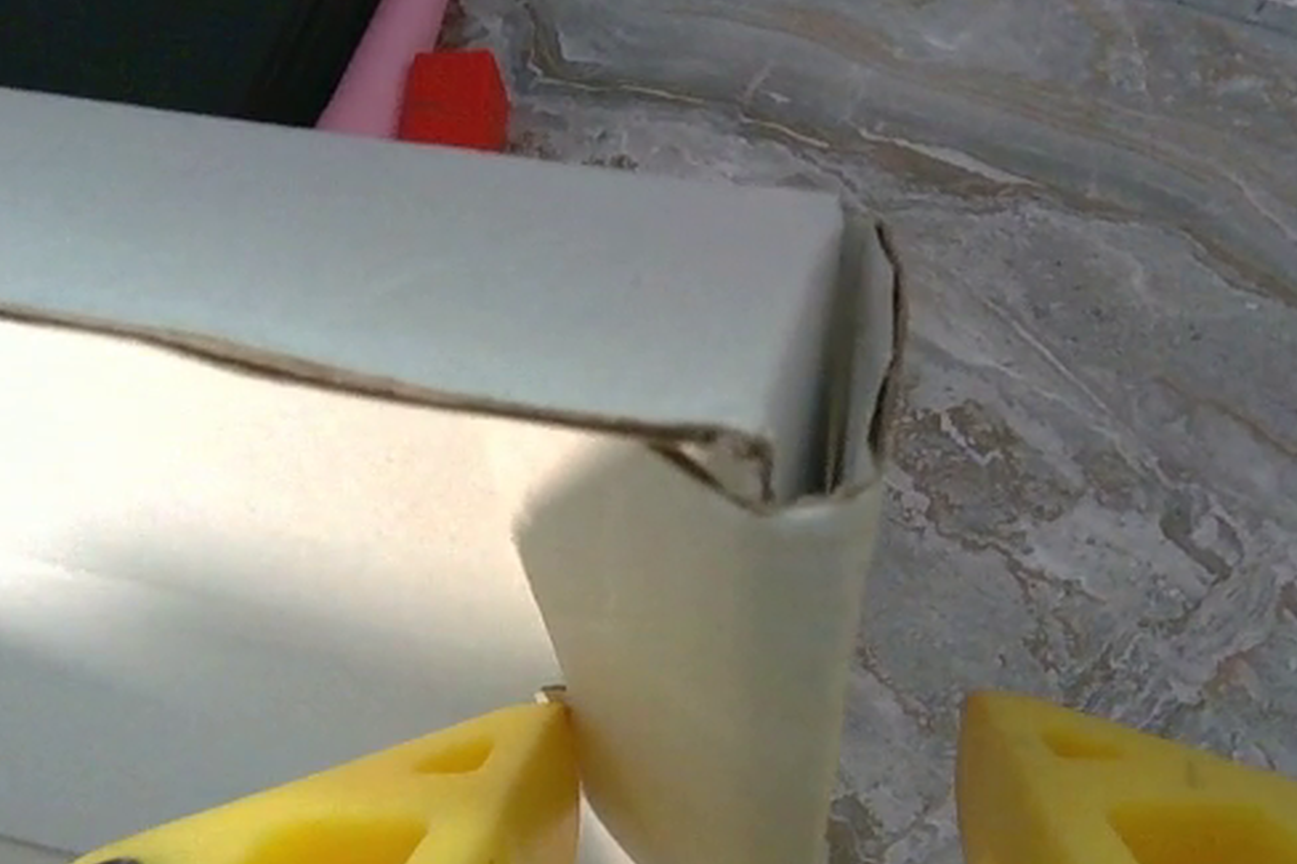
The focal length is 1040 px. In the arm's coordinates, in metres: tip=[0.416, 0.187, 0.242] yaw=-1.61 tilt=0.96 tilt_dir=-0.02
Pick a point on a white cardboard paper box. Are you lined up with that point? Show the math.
White cardboard paper box: at (320, 442)
Going straight down, the gripper lands at: (770, 750)
Error right in the image ≈ -0.035 m
Error up in the image ≈ 0.020 m
Image right, in the arm's axes = (cos(yaw), sin(yaw)) = (cos(-1.61), sin(-1.61)) = (-0.039, -0.999)
Image up, in the arm's axes = (-sin(yaw), cos(yaw)) = (0.999, -0.039)
Move = error right · image right + error up · image up = -0.035 · (-0.039, -0.999) + 0.020 · (0.999, -0.039) = (0.021, 0.034) m
Goal = tip + move = (0.416, 0.187) + (0.021, 0.034) = (0.437, 0.221) m
Length of the move = √(0.021² + 0.034²) = 0.040 m
Lined up (within 0.02 m)? 0.040 ≥ 0.02, so no
